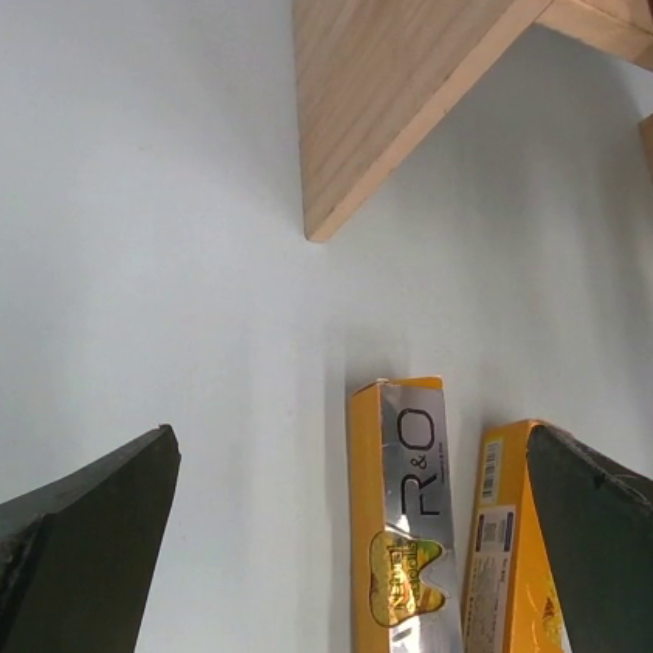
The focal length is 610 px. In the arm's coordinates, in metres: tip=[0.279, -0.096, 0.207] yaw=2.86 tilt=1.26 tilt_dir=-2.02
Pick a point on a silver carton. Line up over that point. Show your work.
Silver carton: pixel (411, 566)
Going straight down, the gripper lands at: (185, 516)
Offset right in the image ≈ 0.116 m
Offset up in the image ≈ -0.026 m
Image right, in the arm's axes = (cos(yaw), sin(yaw)) = (cos(2.86), sin(2.86)) = (-0.961, 0.278)
Image up, in the arm's axes = (-sin(yaw), cos(yaw)) = (-0.278, -0.961)
Move = offset right × image right + offset up × image up = 0.116 × (-0.961, 0.278) + (-0.026) × (-0.278, -0.961) = (-0.104, 0.057) m
Target = tip + move = (0.279, -0.096) + (-0.104, 0.057) = (0.175, -0.039) m
Length of the move = √((-0.104)² + 0.057²) = 0.119 m
Lined up before moving (within 0.02 m)? 0.119 ≥ 0.02, so no
